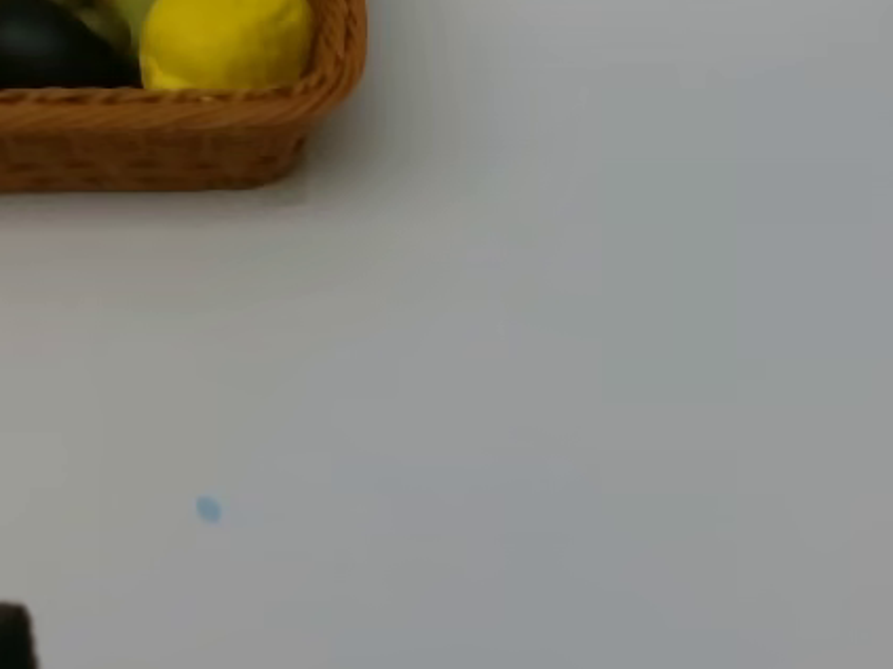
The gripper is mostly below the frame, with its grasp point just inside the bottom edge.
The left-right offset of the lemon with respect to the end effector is 0.097 meters to the left.
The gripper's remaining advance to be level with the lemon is 0.417 meters.
